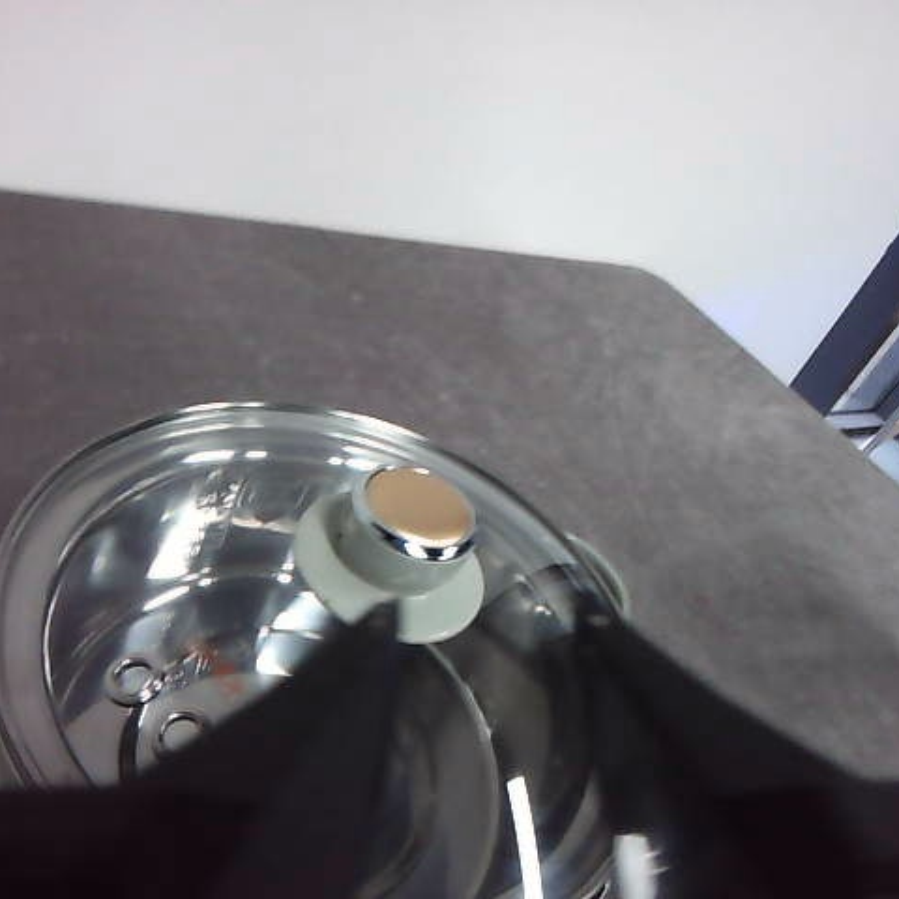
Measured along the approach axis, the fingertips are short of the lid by 0.205 m.
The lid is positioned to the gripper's left.
